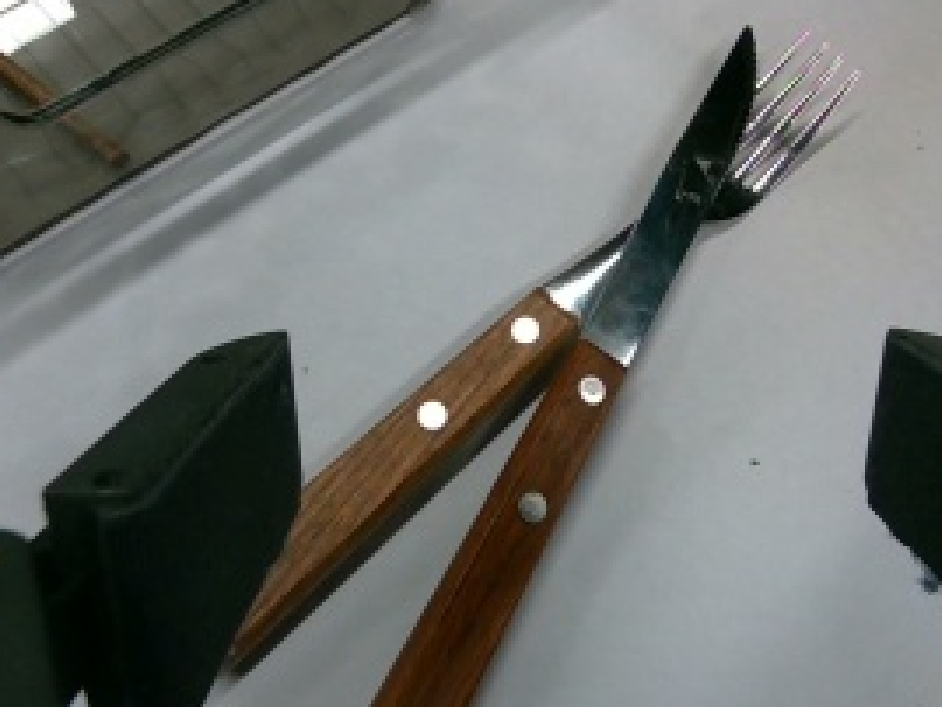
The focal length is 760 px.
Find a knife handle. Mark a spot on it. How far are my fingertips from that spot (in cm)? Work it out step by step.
Where the fingertips would meet: at (594, 362), depth ~ 11.2 cm
Knife handle: at (446, 666), depth ~ 13.6 cm
Ahead = object depth - fingertip depth = 13.6 - 11.2 = 2.4 cm
Right of the fingertips ~ -2.4 cm
Down from the fingertips ~ 5.6 cm
Total distance = sqrt(ahead**2 + right**2 + down**2) = sqrt(2.4**2 + (-2.4)**2 + 5.6**2) = 6.5 cm
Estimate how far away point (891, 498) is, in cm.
9.3
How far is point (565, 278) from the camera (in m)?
0.18
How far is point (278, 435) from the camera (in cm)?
9.1
